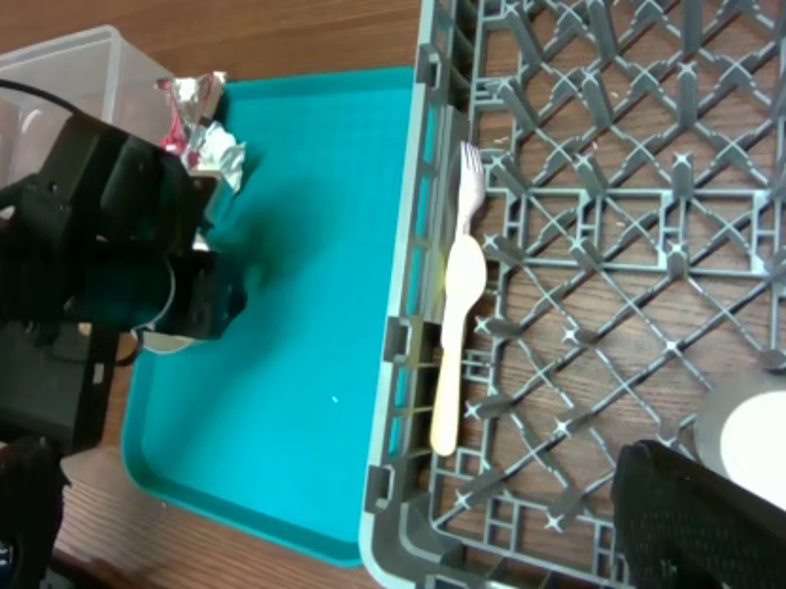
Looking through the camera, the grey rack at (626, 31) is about 17 inches away.
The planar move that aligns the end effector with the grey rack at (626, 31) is 8 inches to the right and 1 inch up.
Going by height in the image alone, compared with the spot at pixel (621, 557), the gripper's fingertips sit higher.
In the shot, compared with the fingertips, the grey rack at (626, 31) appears higher.
